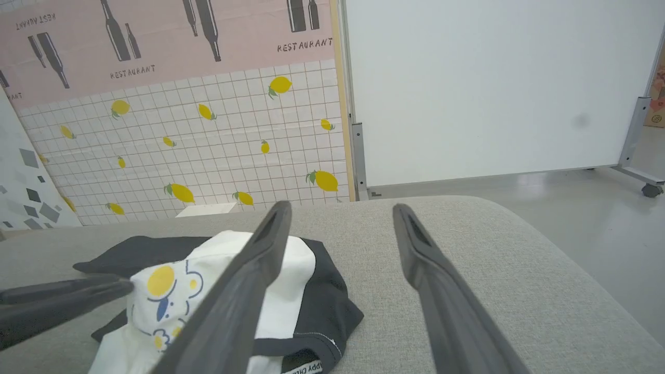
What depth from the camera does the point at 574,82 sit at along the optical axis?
2.908ft

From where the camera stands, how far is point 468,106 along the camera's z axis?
95.0cm

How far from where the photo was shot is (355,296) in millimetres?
271

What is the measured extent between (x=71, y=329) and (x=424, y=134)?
1.050m

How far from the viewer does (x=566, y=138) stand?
3.190ft

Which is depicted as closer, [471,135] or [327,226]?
[327,226]

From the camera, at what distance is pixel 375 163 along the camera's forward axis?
1.069 metres

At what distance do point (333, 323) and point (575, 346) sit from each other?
0.206 meters

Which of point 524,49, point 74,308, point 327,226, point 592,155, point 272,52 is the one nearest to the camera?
point 74,308

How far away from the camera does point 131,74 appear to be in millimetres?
808

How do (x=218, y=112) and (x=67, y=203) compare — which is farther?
(x=67, y=203)

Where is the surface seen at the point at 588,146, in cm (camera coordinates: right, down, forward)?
(102.8, -15.6, 97.8)

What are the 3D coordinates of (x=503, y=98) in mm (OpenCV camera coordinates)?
(639, -323, 929)

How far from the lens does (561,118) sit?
0.943m

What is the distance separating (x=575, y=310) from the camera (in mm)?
234

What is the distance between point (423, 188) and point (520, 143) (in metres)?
0.408

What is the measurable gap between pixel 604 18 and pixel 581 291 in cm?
108.8

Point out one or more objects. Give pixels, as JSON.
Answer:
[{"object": "garment", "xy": [291, 280]}]
